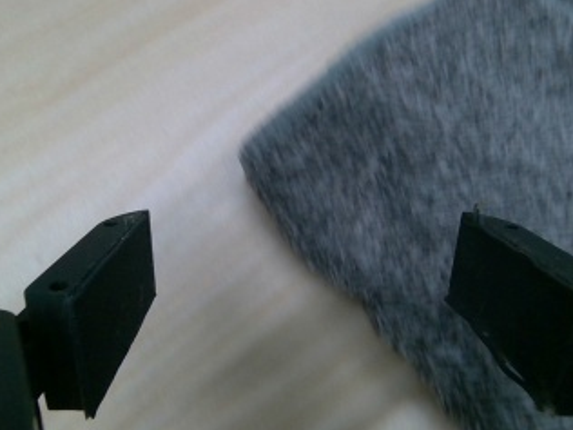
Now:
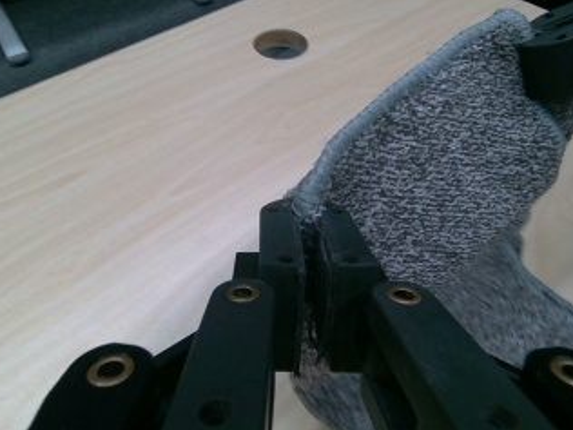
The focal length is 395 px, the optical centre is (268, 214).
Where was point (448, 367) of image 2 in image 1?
on the gripper
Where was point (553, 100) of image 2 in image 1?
moved
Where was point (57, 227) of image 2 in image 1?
[21, 24]
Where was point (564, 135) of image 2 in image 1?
moved
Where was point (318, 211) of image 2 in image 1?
moved
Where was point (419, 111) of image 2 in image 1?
moved
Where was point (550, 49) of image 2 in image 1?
moved
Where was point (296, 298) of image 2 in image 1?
on the gripper
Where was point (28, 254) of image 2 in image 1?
out of view
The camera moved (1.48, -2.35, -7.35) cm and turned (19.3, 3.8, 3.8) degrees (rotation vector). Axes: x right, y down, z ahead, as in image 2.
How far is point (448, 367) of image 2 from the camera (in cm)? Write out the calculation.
Same point in image 1: it moves with the camera, so can't triangulate
Estimated depth ≈ 5.5 cm
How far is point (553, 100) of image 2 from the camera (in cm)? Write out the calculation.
Same point in image 1: it moved, so can't triangulate
Estimated depth ≈ 12.8 cm
